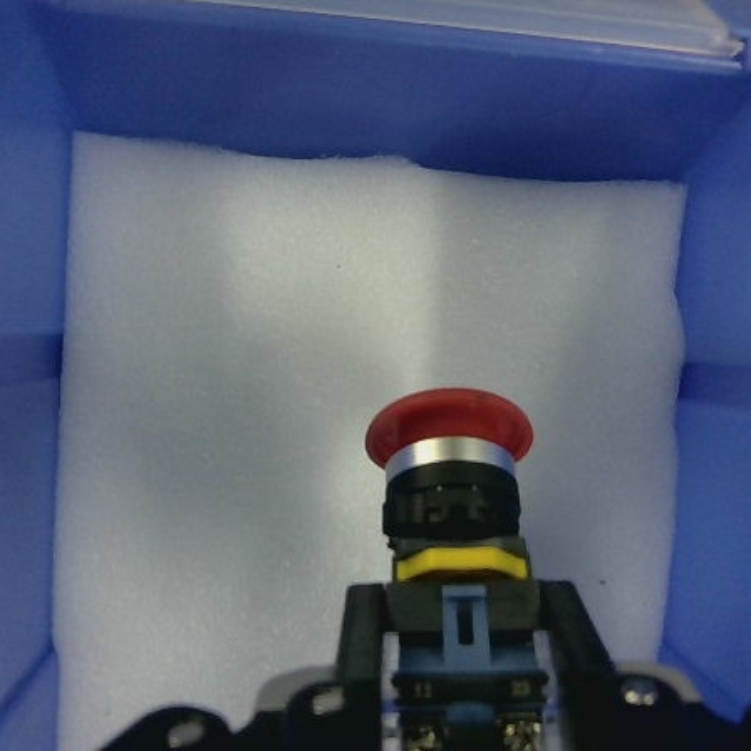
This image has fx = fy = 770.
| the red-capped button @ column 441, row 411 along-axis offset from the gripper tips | 0.9 cm |
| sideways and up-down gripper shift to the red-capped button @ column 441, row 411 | left by 0.4 cm, up by 4.5 cm |
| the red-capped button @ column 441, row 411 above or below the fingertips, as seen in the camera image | above |
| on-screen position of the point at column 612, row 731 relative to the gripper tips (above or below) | below |
